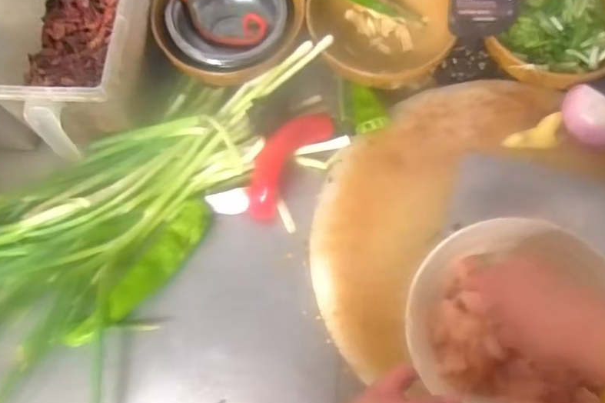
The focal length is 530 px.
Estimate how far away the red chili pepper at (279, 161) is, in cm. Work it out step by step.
Opposite edges: (322, 112), (250, 216)
Real span ~ 15.5 cm
Span in the image = sqrt((322 - 250)**2 + (216 - 112)**2) = 126 px
Distance = focal length * real span / span in the image = 530 * 15.5 / 126 = 65.2 cm
